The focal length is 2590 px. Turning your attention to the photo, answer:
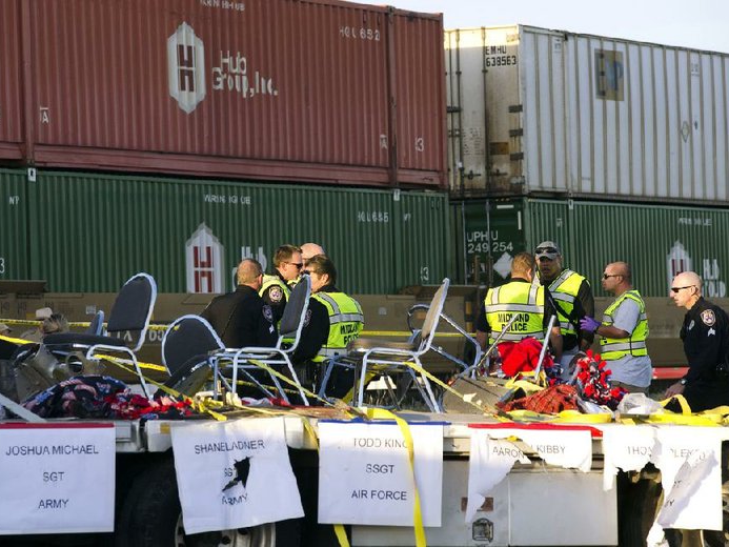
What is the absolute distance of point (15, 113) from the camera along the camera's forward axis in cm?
2842

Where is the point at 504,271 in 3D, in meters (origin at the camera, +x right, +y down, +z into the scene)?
(1.91, -0.02, 35.35)

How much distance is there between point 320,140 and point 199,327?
64.8 ft

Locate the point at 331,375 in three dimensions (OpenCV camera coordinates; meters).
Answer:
(-0.19, 0.61, 15.44)

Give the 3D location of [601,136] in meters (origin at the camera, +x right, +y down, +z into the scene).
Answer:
(3.49, -2.03, 38.27)

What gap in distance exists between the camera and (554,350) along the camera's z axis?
1704cm

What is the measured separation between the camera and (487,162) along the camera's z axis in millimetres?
36871

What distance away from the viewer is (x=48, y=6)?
2897 centimetres

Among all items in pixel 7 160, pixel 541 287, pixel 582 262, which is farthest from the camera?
pixel 582 262

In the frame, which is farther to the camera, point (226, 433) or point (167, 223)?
point (167, 223)

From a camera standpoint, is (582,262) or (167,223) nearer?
(167,223)

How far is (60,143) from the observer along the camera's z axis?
95.2ft

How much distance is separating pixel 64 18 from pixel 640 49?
41.2 ft

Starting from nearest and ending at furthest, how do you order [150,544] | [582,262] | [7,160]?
[150,544], [7,160], [582,262]

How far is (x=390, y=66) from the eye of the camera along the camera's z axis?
3434cm

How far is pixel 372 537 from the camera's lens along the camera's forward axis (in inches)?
450

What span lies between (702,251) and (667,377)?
130 inches

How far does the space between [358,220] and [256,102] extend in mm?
2275

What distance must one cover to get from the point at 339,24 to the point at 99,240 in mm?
5641

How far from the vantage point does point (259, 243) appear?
31750 mm

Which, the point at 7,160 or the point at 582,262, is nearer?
the point at 7,160

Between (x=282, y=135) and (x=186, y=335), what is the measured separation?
19.0m

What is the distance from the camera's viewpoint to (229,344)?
14329mm
